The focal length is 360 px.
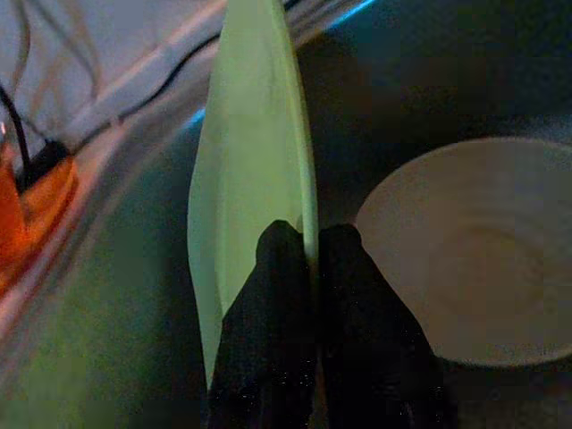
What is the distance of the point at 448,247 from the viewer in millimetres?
294

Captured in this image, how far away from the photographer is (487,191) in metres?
0.298

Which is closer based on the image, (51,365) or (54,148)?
(51,365)

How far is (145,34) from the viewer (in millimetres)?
340

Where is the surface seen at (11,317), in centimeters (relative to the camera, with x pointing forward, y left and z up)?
(22.6, 17.6, -6.9)

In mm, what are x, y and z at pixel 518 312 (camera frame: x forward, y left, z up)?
(259, -171, -75)

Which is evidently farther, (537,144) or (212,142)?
(537,144)

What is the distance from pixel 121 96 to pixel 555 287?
0.434 m

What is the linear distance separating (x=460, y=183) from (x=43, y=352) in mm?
327

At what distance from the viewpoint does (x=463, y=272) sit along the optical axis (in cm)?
28.3

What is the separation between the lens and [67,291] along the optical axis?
228 mm

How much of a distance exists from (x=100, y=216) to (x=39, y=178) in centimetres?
16.8

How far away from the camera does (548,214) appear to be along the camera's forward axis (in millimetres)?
270

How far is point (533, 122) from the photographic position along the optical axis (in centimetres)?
28.3

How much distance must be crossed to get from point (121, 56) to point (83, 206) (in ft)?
0.542

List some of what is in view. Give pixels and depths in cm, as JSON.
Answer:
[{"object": "white bowl", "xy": [470, 250], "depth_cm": 28.8}]

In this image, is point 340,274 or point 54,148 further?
point 54,148

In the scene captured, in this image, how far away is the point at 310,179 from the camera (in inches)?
3.19
